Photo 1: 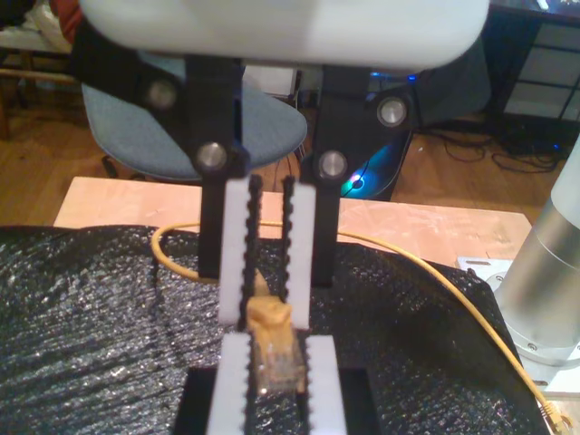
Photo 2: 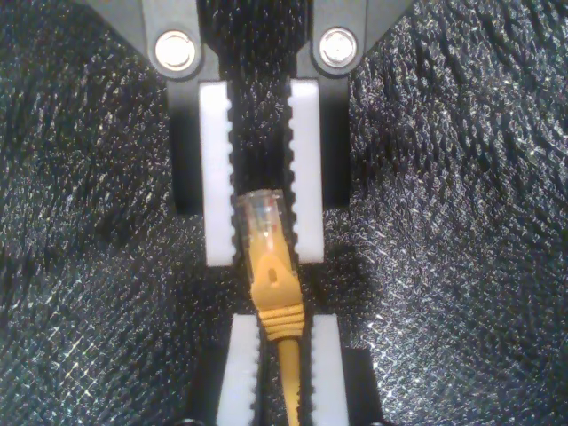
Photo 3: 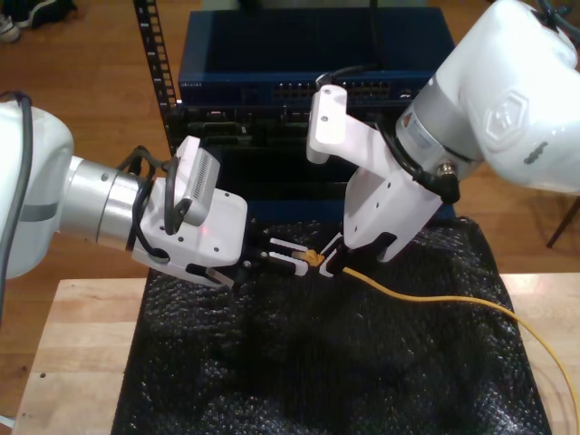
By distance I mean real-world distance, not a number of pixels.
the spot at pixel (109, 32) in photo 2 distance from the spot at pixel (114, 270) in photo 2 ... 171 millimetres
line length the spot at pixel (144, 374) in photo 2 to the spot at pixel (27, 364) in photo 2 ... 83 millimetres
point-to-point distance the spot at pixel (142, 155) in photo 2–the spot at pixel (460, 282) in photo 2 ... 234 millimetres
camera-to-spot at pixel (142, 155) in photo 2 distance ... 382 millimetres
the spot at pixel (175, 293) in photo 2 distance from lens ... 371 millimetres
